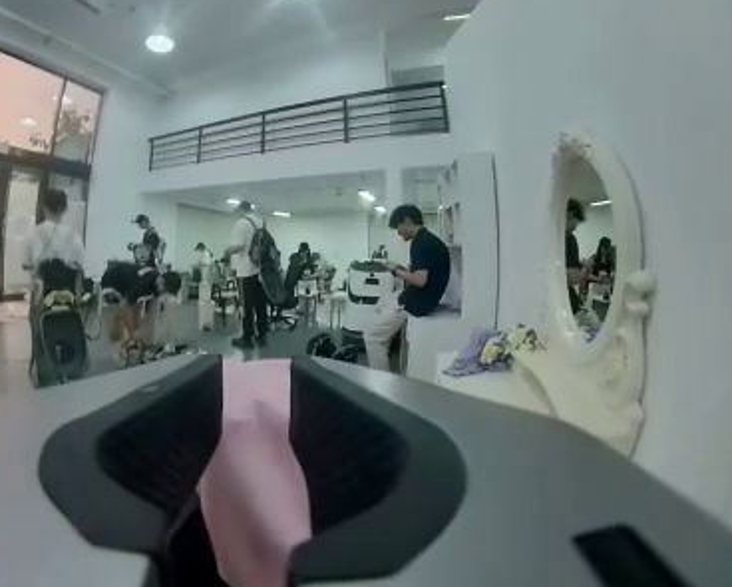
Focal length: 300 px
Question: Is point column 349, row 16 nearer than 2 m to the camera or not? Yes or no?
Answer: no

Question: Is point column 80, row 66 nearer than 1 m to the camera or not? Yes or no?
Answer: no

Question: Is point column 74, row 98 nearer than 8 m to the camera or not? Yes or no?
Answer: yes

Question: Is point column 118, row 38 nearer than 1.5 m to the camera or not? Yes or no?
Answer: no

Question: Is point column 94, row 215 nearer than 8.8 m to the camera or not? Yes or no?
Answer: yes

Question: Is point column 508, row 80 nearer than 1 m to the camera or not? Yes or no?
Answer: no

